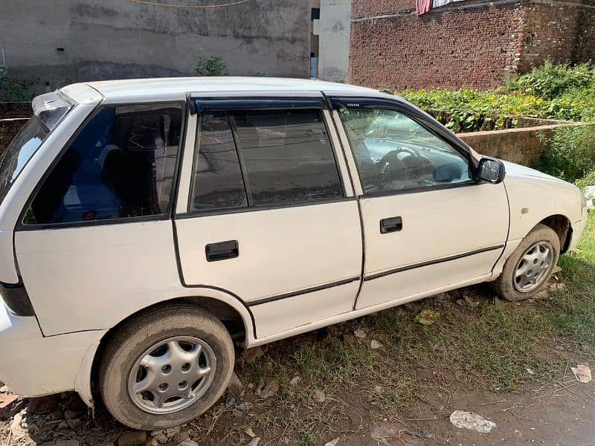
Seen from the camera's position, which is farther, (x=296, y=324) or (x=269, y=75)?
(x=269, y=75)

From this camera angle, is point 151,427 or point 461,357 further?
point 461,357

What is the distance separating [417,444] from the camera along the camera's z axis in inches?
97.1

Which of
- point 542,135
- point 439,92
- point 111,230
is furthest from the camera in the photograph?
point 439,92

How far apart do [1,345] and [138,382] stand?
0.67 metres

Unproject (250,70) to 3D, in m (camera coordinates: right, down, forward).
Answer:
(-1.66, -5.36, 15.90)

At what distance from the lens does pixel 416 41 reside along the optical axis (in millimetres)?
18734

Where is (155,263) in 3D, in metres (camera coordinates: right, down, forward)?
(-0.69, 0.20, 2.19)

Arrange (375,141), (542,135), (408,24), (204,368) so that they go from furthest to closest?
(408,24)
(542,135)
(375,141)
(204,368)

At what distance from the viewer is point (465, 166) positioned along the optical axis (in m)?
3.21

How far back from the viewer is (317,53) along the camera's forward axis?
32.0 meters

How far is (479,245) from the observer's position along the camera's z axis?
3.29m

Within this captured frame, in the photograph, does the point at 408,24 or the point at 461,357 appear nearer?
the point at 461,357

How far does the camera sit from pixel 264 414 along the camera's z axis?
8.65ft

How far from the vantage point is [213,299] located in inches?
98.3

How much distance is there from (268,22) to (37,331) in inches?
611

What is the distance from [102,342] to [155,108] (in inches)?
48.1

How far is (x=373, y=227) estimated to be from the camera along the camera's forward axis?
109 inches

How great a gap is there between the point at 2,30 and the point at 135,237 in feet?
43.0

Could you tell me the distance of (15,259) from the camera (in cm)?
194

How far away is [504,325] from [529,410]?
85cm

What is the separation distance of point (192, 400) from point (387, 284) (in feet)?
4.57

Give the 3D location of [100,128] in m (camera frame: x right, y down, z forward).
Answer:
(-0.94, -0.45, 2.15)
